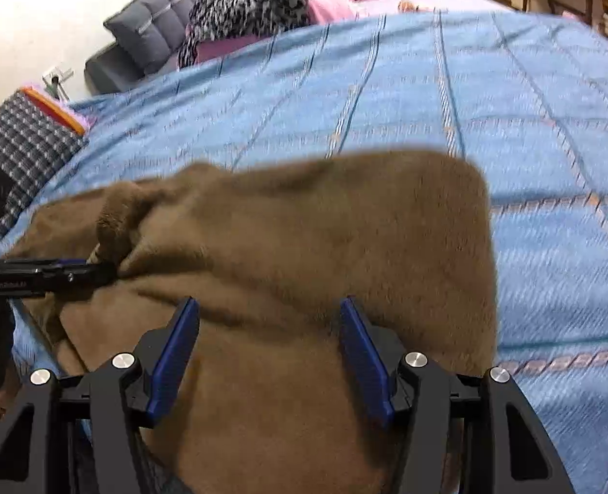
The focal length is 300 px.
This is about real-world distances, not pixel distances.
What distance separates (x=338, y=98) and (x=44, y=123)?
902mm

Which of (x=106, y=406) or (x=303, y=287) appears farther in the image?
(x=303, y=287)

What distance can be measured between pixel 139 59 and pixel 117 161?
113.5 cm

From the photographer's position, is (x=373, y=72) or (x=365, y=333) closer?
(x=365, y=333)

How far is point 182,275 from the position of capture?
0.18 metres

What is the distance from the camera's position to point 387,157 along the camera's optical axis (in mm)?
152

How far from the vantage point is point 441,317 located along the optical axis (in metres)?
0.11

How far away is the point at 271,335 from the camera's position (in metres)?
0.14

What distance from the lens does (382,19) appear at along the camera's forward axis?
517 mm

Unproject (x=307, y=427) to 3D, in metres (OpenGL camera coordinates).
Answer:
(0.003, -0.071, -0.103)

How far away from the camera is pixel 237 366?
0.417 feet

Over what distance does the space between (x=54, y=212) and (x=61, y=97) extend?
1084 millimetres

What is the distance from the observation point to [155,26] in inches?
45.26

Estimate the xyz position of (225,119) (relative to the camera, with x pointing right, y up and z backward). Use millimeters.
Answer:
(-130, 217, -463)

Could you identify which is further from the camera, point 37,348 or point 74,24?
point 74,24

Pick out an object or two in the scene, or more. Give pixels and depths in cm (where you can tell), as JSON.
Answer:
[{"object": "black-and-white speckled blanket", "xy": [256, 6], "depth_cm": 84.4}, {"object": "checked pillow", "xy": [13, 147]}, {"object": "light blue striped bedspread", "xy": [512, 103]}, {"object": "pants", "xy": [294, 249], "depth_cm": 15.2}, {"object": "dark quilted cushion", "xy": [154, 26], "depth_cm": 113.6}]

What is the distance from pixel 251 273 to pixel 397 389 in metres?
0.10

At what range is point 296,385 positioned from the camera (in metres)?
0.12
